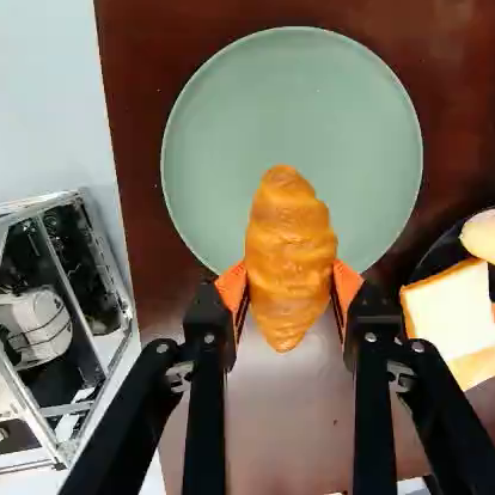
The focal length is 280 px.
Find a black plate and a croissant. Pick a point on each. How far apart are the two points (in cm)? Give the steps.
Black plate: at (447, 250), depth ≈ 33.7 cm
Croissant: at (291, 243), depth ≈ 15.6 cm
Difference in the image plane ≈ 18.9 cm
Depth difference = 33.7 - 15.6 = 18.1 cm
Straight-line distance = √(difference in the image plane² + depth difference²) = √(18.9² + 18.1²) = 26.2 cm
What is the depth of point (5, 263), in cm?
59.9
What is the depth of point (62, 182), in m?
0.900
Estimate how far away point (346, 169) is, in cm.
28.2
